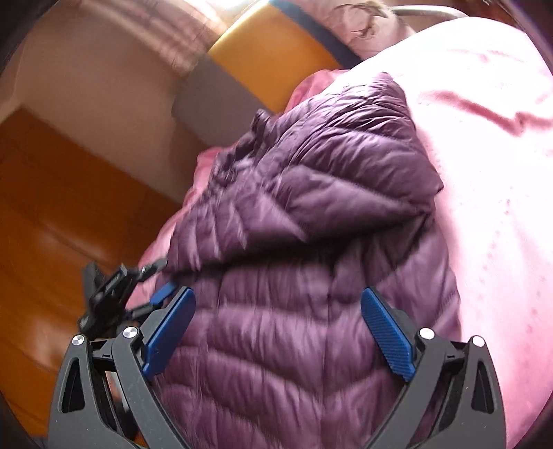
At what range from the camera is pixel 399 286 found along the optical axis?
10.7 centimetres

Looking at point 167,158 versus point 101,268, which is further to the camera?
point 167,158

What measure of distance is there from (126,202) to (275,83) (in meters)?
1.303

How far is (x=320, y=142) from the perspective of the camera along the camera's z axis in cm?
16.4

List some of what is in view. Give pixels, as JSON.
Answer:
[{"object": "orange wooden wardrobe", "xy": [52, 225]}]

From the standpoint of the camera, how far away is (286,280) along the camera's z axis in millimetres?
172

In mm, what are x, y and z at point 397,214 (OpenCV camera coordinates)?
(77, -11, 120)

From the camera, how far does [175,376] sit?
0.185 m

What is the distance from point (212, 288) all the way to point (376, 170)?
213 millimetres

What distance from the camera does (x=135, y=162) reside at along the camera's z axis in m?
1.362

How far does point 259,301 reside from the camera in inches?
7.10

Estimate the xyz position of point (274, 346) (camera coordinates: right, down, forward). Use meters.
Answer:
(-0.001, 0.079, 0.132)

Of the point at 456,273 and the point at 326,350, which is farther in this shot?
the point at 326,350

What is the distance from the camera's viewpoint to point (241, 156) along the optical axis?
38.2 centimetres

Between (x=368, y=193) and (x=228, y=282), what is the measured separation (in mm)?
167

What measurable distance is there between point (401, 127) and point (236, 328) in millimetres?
210

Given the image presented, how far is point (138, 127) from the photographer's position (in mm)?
1141

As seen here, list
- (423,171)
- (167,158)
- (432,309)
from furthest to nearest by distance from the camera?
(167,158) > (423,171) > (432,309)
